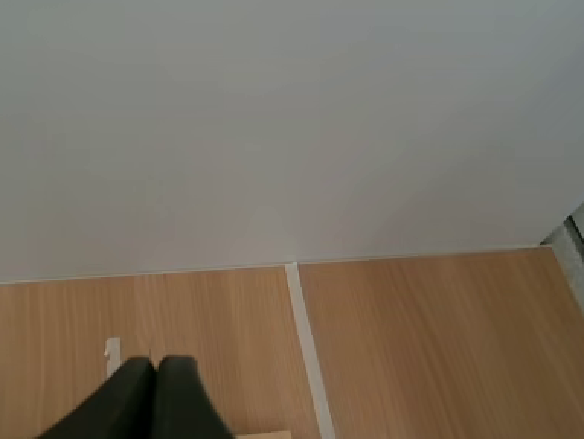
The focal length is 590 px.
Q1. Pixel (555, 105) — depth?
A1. Approximately 42.7 cm

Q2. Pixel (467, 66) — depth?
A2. Approximately 37.2 cm

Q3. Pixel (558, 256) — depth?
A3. Approximately 60.7 cm

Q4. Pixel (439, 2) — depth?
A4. Approximately 32.4 cm

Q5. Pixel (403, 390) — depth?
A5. Approximately 50.5 cm

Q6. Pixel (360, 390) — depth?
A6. Approximately 49.8 cm

